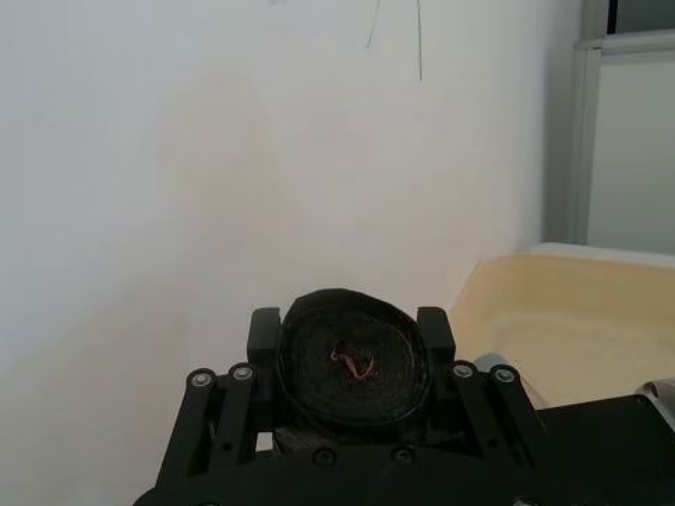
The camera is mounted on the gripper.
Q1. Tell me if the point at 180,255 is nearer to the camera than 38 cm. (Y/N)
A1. Y.

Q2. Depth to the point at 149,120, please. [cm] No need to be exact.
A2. Approximately 20 cm.

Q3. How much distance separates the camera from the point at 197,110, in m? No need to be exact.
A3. Approximately 0.22 m.

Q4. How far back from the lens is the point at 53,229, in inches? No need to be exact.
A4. Approximately 7 in.

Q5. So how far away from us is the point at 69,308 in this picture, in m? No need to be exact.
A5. Approximately 0.18 m.

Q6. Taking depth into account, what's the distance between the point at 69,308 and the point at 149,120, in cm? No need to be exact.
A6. Approximately 7 cm.

